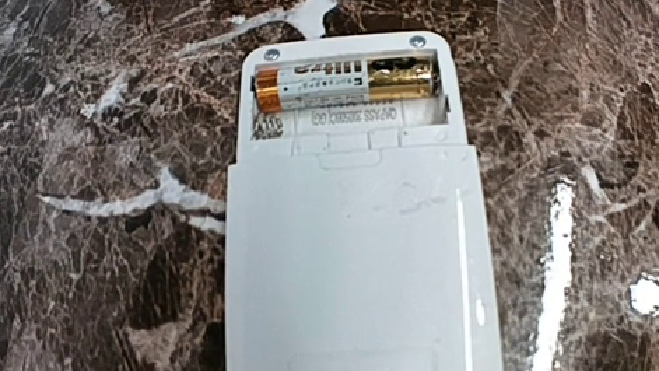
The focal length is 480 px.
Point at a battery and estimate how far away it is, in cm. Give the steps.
Position in the image: (344, 80)
Edges: (254, 92), (437, 72)
Span in pixels = √((437 − 254)² + (92 − 72)²) = 184 px
Physical span ≈ 4.4 cm
Distance = focal length × physical span ÷ span in pixels = 480 × 4.4 ÷ 184 = 11.5 cm
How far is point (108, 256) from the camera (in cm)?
11.6
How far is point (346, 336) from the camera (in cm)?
9.0
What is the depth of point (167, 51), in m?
0.133
